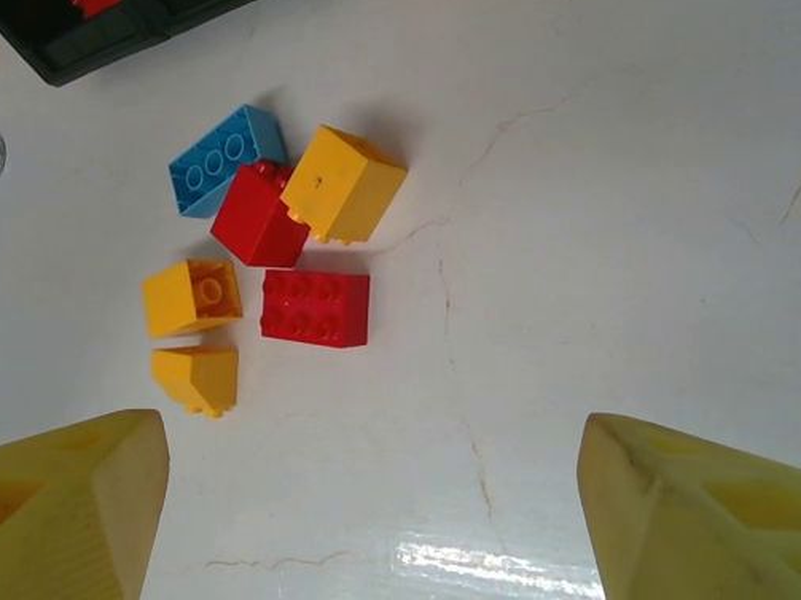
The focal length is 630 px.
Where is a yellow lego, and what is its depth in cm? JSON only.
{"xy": [341, 190], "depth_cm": 25.7}
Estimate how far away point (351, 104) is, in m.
0.299
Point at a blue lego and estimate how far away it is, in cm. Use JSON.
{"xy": [246, 137], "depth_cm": 30.9}
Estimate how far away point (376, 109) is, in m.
0.289
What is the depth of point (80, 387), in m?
0.408
